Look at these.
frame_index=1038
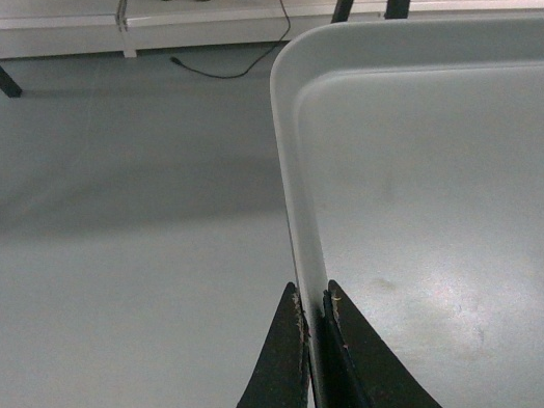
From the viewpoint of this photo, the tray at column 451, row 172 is 130 mm away.
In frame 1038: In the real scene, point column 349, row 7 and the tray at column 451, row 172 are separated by 1181 mm, point to point.
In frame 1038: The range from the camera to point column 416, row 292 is 107 mm.
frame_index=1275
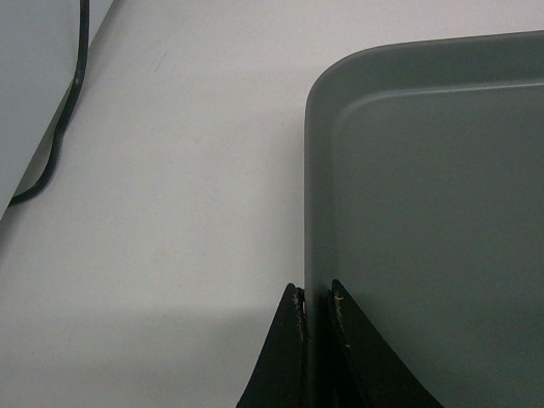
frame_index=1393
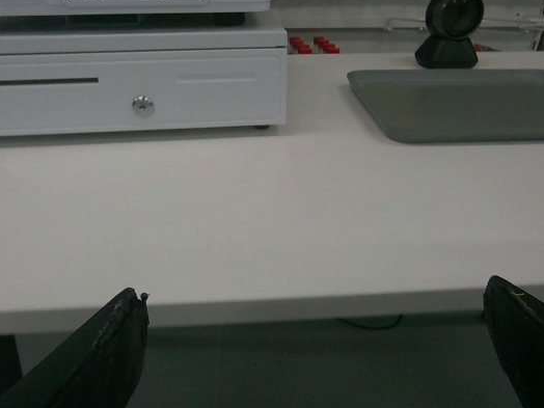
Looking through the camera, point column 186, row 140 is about 465 mm away.
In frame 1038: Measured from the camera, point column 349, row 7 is 1166 mm away.
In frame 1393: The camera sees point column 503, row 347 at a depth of 93 mm.
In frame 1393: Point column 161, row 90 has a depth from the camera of 445 mm.
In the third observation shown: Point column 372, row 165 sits 420 mm from the camera.
